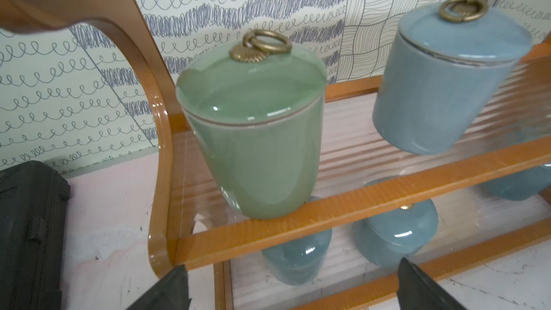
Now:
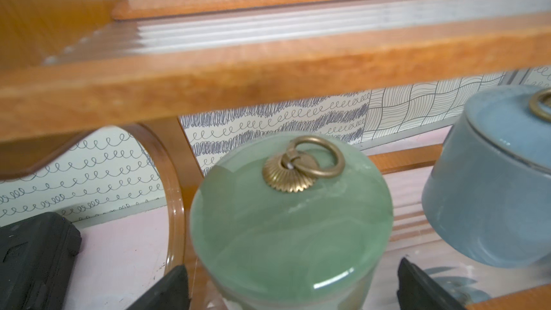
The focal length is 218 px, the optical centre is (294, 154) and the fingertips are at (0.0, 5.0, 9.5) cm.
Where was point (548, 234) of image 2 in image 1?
[453, 118]
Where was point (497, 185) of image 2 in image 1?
[418, 81]
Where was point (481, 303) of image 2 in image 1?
[406, 175]
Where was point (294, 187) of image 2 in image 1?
[252, 58]
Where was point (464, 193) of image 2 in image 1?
[399, 96]
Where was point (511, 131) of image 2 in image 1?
[426, 34]
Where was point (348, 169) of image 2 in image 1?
[294, 52]
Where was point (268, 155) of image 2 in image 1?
[233, 43]
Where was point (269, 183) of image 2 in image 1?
[235, 59]
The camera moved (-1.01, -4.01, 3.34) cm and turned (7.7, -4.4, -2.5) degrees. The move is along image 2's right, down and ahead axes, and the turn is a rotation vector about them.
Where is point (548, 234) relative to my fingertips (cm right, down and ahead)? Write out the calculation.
Match in image 1: (453, 118)
Lens distortion: small, but non-square pixels can throw off triangulation
Depth by eye ≈ 11.9 cm
Right of the camera ≈ 13.9 cm
Down from the camera ≈ 4.1 cm
From the fingertips = (right, down, depth) - fingertips = (13.9, 4.1, 11.9) - (0.0, 5.0, 9.5) = (13.9, -0.9, 2.4) cm
Between the fingers? no
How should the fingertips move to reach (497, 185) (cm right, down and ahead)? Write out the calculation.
Match in image 1: (418, 81)
Lens distortion: small, but non-square pixels can throw off triangulation
Depth by eye ≈ 11.5 cm
Right of the camera = (x - centre x) * depth / focal length = (497 - 294) * 11.5 / 218 = 10.7 cm
Down from the camera = (y - centre y) * depth / focal length = (185 - 154) * 11.5 / 218 = 1.6 cm
From the fingertips = (right, down, depth) - fingertips = (10.7, 1.6, 11.5) - (0.0, 5.0, 9.5) = (10.7, -3.4, 2.0) cm
Between the fingers? no
